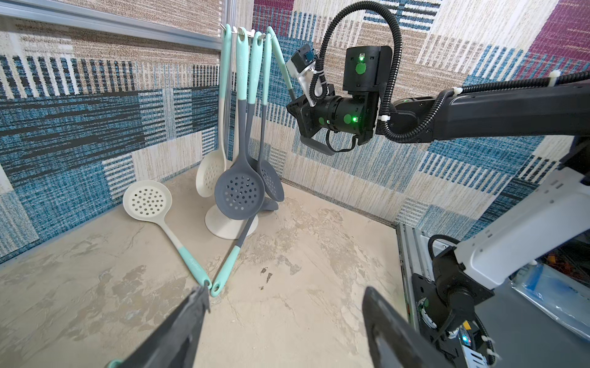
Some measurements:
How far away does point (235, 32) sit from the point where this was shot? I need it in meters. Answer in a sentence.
From the viewpoint of this photo, point (235, 32) is 0.347 m away.

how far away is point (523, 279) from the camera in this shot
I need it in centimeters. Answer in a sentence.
The distance between the lens and point (523, 279) is 56.9 cm.

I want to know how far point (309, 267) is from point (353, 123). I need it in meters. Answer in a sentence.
A straight line from point (309, 267) to point (353, 123) would be 0.319 m long.

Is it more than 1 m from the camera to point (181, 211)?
No

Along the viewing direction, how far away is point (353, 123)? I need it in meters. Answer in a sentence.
Measured from the camera, point (353, 123) is 0.350 m away.

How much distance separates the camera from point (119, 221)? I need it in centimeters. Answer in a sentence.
The distance from the camera to point (119, 221) is 47.4 cm.

